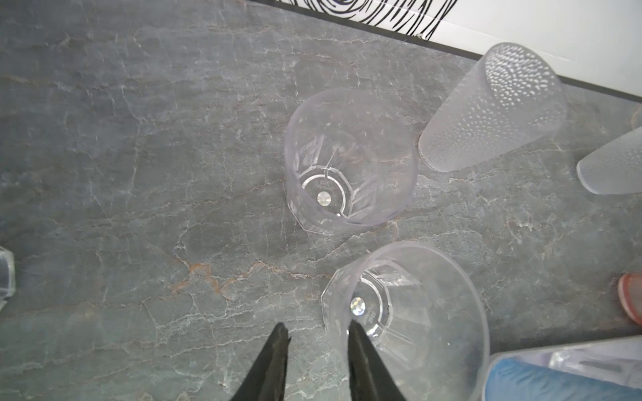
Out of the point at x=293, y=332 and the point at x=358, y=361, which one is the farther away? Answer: point at x=293, y=332
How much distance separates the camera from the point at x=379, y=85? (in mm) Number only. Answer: 271
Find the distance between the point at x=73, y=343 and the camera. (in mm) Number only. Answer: 153
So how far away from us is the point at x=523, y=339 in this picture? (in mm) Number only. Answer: 224
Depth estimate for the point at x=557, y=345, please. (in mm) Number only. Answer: 226
